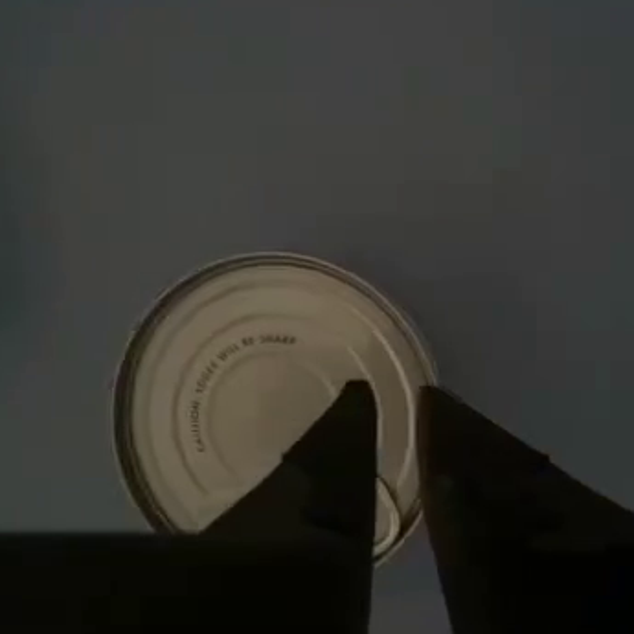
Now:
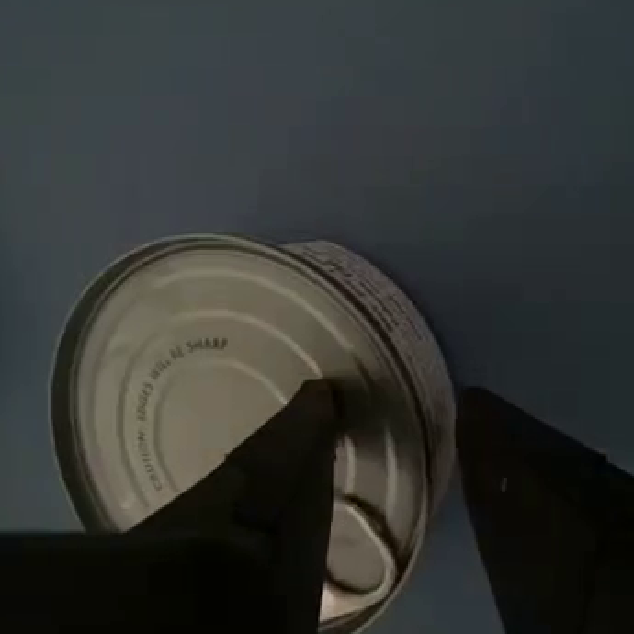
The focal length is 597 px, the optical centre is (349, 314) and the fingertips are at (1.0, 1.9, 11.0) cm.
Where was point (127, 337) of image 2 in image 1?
[191, 332]
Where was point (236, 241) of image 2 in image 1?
[305, 259]
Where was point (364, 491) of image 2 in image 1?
[386, 471]
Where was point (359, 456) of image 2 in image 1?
[387, 445]
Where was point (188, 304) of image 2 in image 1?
[250, 307]
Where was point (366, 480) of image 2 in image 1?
[390, 463]
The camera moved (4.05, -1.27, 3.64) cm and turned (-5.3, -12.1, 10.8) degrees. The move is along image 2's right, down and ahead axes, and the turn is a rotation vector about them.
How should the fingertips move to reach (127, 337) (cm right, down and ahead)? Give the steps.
Same point in image 1: (191, 332)
Lens distortion: small
With the camera's turn undone = (191, 332) rotated by (5.3, 12.1, -10.8) degrees = (321, 294)
Parallax in x = 321 - 127 = 194 px
Pixels from centre = 321 - 349 = -28 px
Depth = (focal length * move right - pixels from centre * move ahead) / parallax = (597 * 4.05 - (-28) * 3.64) / 194 = (2417.85 - (-101.92)) / 194 = 2519.77 / 194 = 13.0 cm
Right of the camera = (x - centre x) * depth / focal length = (127 - 349) * 13.0 / 597 = -4.8 cm
Down from the camera = (y - centre y) * depth / focal length = (337 - 314) * 13.0 / 597 = 0.5 cm
From the fingertips = (right, down, depth) - fingertips = (-4.8, 0.5, 13.0) - (1.0, 1.9, 11.0) = (-5.8, -1.4, 2.0) cm
If I closed now, would that point be between the fingertips? no
